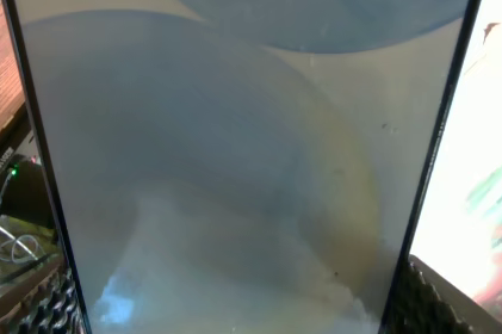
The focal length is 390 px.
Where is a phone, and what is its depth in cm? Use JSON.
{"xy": [241, 49], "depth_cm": 6.8}
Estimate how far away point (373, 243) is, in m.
0.08
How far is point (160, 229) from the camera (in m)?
0.08
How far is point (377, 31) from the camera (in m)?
0.07
